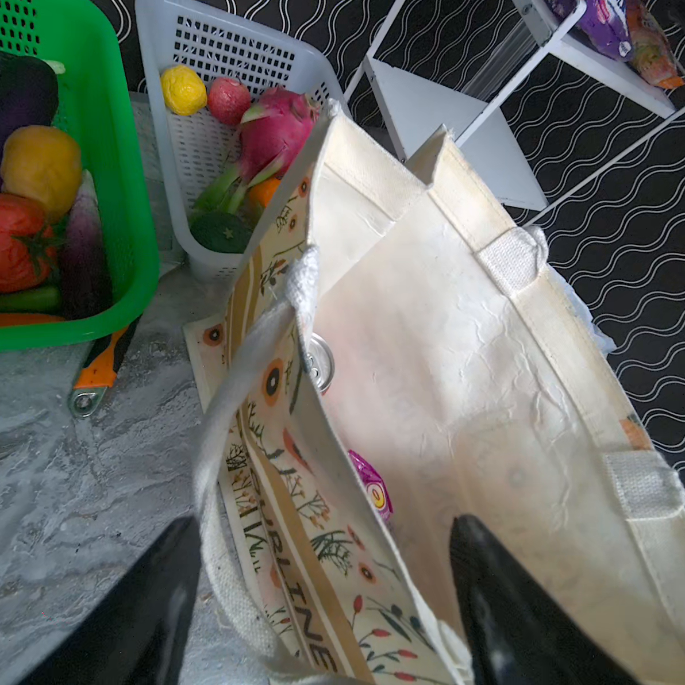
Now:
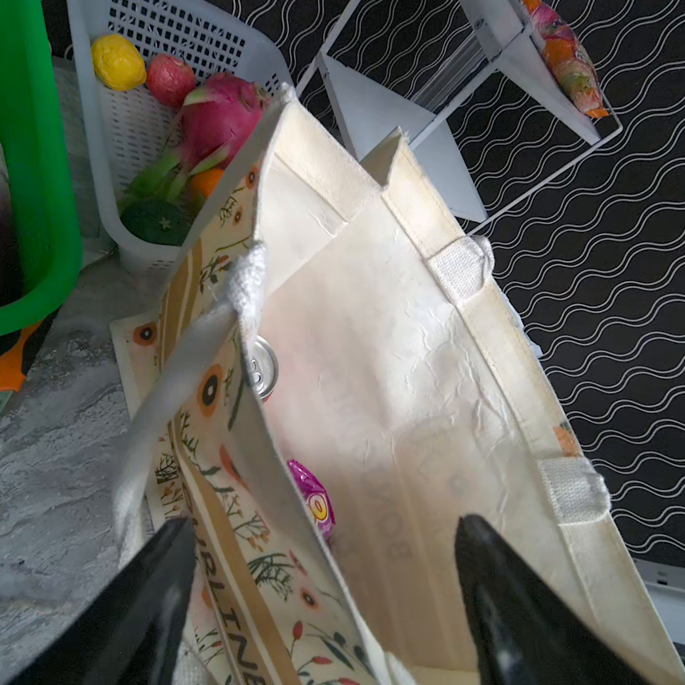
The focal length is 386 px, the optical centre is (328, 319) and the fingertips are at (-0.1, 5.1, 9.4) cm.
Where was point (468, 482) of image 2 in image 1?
[527, 475]
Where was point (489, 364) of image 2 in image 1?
[547, 356]
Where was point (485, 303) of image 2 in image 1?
[539, 294]
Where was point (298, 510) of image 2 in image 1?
[357, 491]
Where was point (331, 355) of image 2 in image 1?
[385, 351]
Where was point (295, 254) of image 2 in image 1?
[346, 255]
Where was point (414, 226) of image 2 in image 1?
[462, 221]
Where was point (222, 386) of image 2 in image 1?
[283, 376]
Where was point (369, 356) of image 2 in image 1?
[422, 351]
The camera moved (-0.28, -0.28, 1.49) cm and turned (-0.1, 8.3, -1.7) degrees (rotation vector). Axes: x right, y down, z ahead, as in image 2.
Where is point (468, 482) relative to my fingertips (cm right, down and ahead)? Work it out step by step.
Same point in image 1: (527, 475)
Lens distortion: small, but non-square pixels can throw off triangulation
Depth by eye ≈ 28.8 cm
Right of the camera ≈ 10.4 cm
Down from the camera ≈ 11.4 cm
From the fingertips = (right, down, depth) - fingertips = (10.4, 11.4, 28.8) - (-0.1, 5.1, 9.4) = (10.5, 6.3, 19.4) cm
If I closed now, would that point be between the fingertips? no
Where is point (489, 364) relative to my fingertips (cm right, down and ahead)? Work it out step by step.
Same point in image 1: (547, 356)
Lens distortion: small, but non-square pixels can throw off triangulation
Depth by eye ≈ 27.6 cm
Right of the camera ≈ 11.5 cm
Down from the camera ≈ 3.0 cm
From the fingertips = (right, down, depth) - fingertips = (11.5, 3.0, 27.6) - (-0.1, 5.1, 9.4) = (11.6, -2.1, 18.2) cm
If I closed now, would that point be between the fingertips? no
